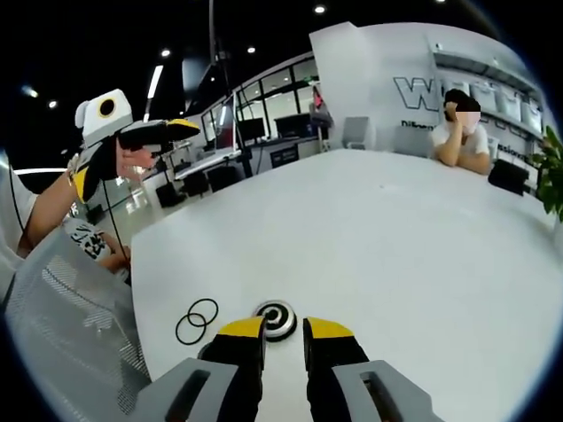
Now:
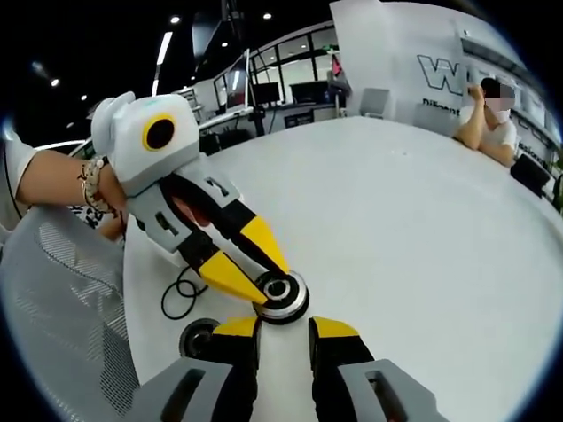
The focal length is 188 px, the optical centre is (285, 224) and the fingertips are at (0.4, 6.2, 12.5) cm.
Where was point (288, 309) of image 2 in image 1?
[281, 329]
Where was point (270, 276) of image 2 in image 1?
[266, 306]
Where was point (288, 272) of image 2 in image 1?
[280, 302]
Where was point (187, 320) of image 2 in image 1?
[200, 345]
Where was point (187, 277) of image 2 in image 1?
[196, 310]
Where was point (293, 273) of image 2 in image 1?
[283, 303]
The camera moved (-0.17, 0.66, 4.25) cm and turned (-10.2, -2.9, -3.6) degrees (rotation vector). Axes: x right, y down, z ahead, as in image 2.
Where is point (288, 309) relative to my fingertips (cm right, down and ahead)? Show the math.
In image 1: (281, 329)
Lens distortion: too large to triangulate
Estimated depth ~ 11.8 cm
Right of the camera ~ 0.2 cm
Down from the camera ~ 5.7 cm
Offset = (right, down, depth) - fingertips = (0.2, 5.7, 11.8) - (0.4, 6.2, 12.5) = (-0.2, -0.5, -0.7) cm
Would the fingertips close on that exact spot? yes
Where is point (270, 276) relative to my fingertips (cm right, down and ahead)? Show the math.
In image 1: (266, 306)
Lens distortion: small
Corrected for the turn = (266, 306) rotated by (10.2, 2.9, 3.6) degrees = (273, 267)
Parallax in y = 267 - 276 = -9 px, too small to triangulate
Estimated depth ~ 13.9 cm
Right of the camera = (x - centre x) * depth / focal length = (270 - 285) * 13.9 / 188 = -1.1 cm
Down from the camera = (y - centre y) * depth / focal length = (276 - 224) * 13.9 / 188 = 3.8 cm
Offset = (right, down, depth) - fingertips = (-1.1, 3.8, 13.9) - (0.4, 6.2, 12.5) = (-1.5, -2.4, 1.4) cm
Would the fingertips close on that exact spot? no
